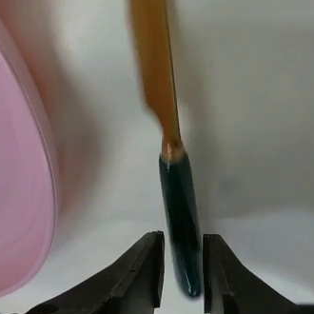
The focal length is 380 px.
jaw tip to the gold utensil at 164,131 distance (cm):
4
